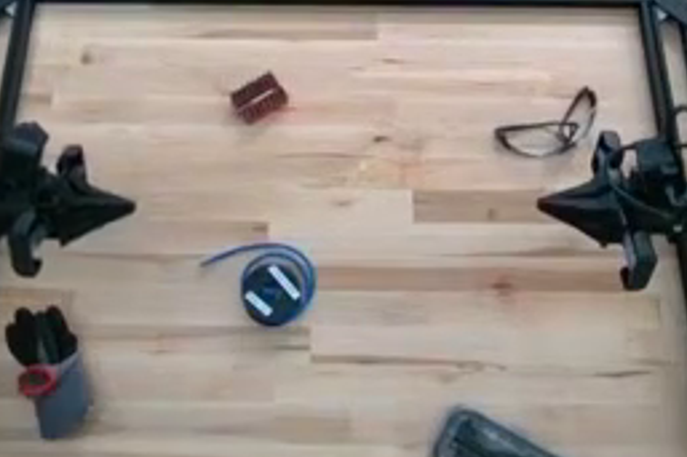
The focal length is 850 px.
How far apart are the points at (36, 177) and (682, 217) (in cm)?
65.8
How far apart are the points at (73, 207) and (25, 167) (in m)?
0.062
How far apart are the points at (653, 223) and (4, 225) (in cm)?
65.5
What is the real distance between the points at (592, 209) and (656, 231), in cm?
7.1
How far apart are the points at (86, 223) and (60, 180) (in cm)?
6.5
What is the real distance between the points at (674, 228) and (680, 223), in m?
0.008
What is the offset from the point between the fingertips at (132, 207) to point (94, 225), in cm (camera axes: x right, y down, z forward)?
-3.7, 1.8, -0.7
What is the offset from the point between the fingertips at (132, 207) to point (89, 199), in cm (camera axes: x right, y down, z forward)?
-4.1, -0.9, -0.9
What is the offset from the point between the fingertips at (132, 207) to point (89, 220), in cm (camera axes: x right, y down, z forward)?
-4.2, 1.3, -0.8
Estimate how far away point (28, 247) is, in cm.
78.7
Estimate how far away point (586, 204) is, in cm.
87.0
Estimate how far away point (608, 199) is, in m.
0.858
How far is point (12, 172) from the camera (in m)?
0.832
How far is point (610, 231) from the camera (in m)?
0.859
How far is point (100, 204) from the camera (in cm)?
86.1
